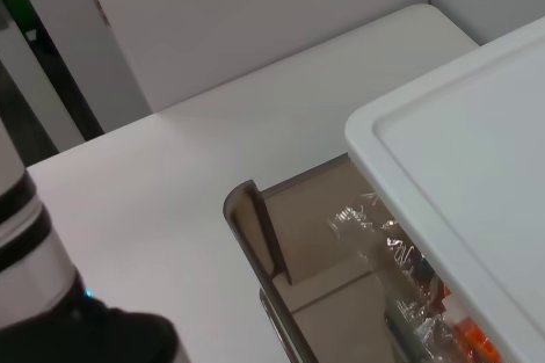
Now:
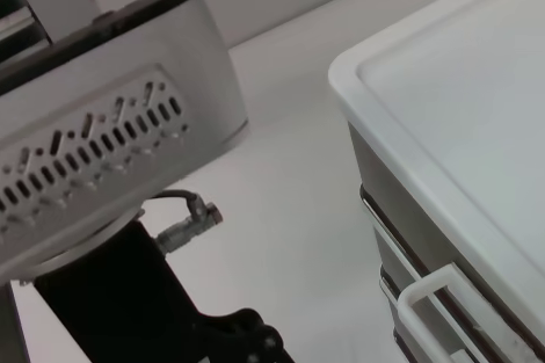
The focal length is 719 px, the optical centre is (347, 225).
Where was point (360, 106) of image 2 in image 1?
[377, 160]
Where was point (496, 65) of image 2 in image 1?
[514, 126]
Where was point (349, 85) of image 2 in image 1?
[367, 138]
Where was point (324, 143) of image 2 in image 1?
hidden
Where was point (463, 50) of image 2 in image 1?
[481, 109]
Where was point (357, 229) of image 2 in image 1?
hidden
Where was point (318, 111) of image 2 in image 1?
[325, 146]
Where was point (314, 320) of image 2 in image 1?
hidden
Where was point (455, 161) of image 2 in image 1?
[471, 223]
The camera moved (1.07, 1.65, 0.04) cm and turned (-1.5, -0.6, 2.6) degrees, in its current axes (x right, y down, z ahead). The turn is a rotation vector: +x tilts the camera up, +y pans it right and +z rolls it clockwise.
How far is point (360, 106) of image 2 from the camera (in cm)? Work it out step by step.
Match in image 1: (377, 160)
Lens distortion: small
With the camera's turn undone = (377, 160) rotated by (1.5, 0.6, -2.6) degrees = (381, 139)
Disparity in y = 139 − 106 = 33 px
Pixels from centre = 139 − 225 = -86 px
Depth = (focal length × move down − pixels from centre × move ahead) / disparity = (719 × 1.65 − (-86) × 0.04) / 33 = (1186.35 − (-3.44)) / 33 = 1189.79 / 33 = 36.1 cm
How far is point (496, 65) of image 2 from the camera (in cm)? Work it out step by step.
Match in image 1: (514, 126)
Lens distortion: small
With the camera's turn undone = (514, 126) rotated by (1.5, 0.6, -2.6) degrees = (518, 99)
Disparity in y = 99 − 65 = 34 px
Pixels from centre = 99 − 225 = -126 px
Depth = (focal length × move down − pixels from centre × move ahead) / disparity = (719 × 1.65 − (-126) × 0.04) / 34 = (1186.35 − (-5.04)) / 34 = 1191.39 / 34 = 35.0 cm
